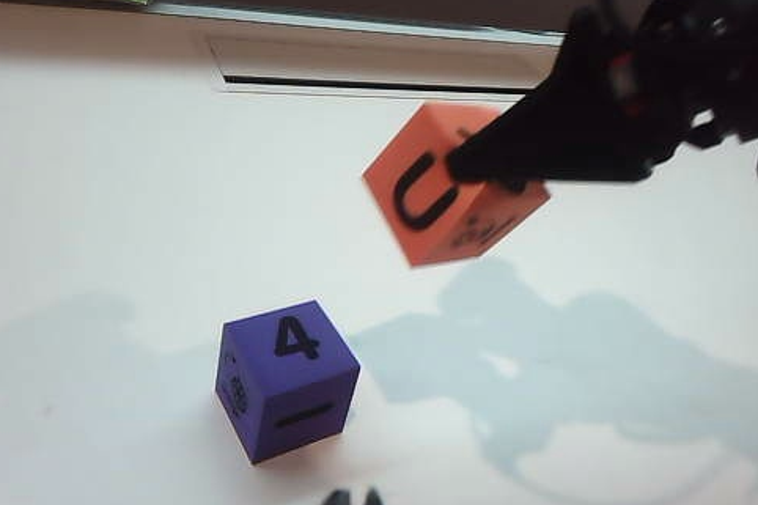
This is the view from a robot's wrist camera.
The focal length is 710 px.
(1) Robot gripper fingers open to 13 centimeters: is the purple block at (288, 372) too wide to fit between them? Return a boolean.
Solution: false
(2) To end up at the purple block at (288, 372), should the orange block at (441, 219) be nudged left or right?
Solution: left
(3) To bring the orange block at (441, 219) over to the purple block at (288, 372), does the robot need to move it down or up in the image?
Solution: down
